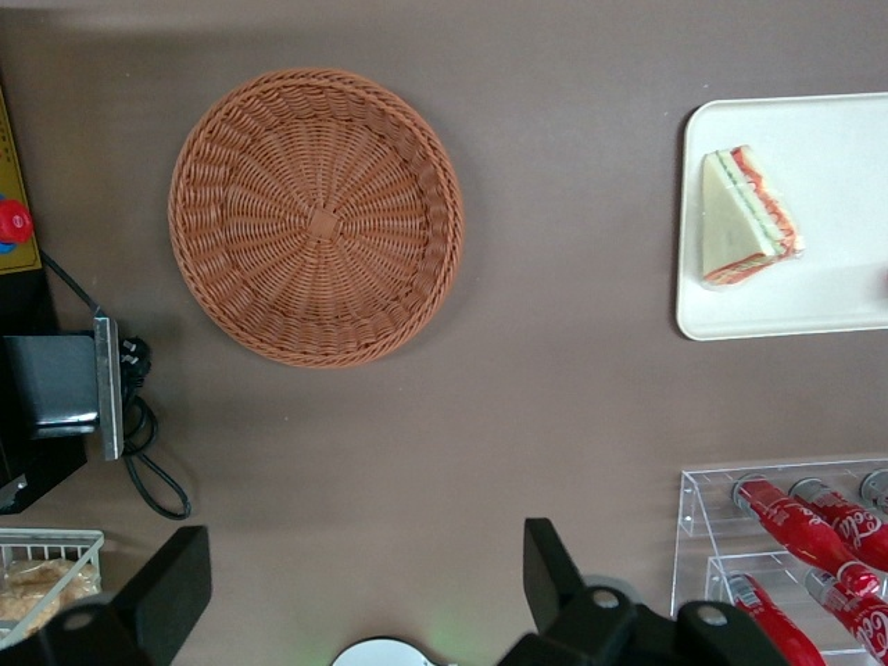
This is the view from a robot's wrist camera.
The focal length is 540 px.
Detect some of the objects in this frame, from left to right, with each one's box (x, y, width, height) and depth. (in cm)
1. red emergency stop button: [0, 198, 33, 46]; 50.6 cm
2. white wire basket: [0, 529, 104, 120]; 64.5 cm
3. round wicker basket: [168, 69, 295, 299]; 57.8 cm
4. clear plastic bin: [672, 458, 216, 208]; 70.7 cm
5. white rectangular tray: [676, 93, 212, 247]; 60.0 cm
6. sandwich: [702, 146, 101, 140]; 53.6 cm
7. red bottle: [733, 476, 147, 119]; 60.7 cm
8. red bottle: [789, 479, 99, 93]; 60.5 cm

